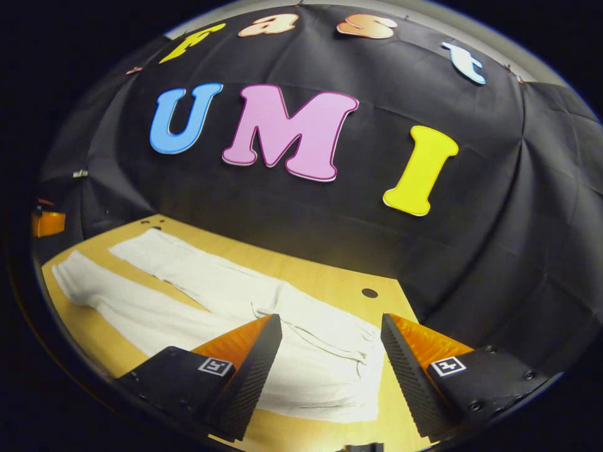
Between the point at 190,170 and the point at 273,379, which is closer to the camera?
the point at 273,379

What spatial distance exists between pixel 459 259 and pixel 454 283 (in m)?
0.129

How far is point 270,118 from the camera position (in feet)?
1.595

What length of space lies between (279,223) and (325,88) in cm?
47.6

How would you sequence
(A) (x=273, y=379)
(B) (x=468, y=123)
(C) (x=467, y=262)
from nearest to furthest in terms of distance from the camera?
(A) (x=273, y=379)
(B) (x=468, y=123)
(C) (x=467, y=262)

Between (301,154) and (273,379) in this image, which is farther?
(301,154)

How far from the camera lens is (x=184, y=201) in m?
0.653

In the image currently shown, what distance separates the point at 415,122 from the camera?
433 millimetres

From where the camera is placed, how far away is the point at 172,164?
607 millimetres

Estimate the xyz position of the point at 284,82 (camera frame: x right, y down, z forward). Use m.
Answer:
(-0.072, -0.473, 0.445)

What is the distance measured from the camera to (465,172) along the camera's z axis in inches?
17.82

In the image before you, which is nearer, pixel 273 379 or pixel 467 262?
pixel 273 379

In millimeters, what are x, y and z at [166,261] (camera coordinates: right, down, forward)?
(-394, 109, 475)

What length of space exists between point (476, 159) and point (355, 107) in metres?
0.430

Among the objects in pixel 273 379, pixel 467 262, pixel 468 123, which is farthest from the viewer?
pixel 467 262

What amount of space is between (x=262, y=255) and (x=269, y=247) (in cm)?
4.2

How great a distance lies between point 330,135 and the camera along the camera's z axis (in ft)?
1.577

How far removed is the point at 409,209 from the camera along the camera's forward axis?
52.2 cm

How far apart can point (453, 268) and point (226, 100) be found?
1013mm

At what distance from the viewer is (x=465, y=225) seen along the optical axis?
0.503 meters

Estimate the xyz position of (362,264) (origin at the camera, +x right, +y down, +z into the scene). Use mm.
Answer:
(193, 142, 615)

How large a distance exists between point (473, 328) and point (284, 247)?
0.767m

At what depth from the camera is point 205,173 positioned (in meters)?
0.594
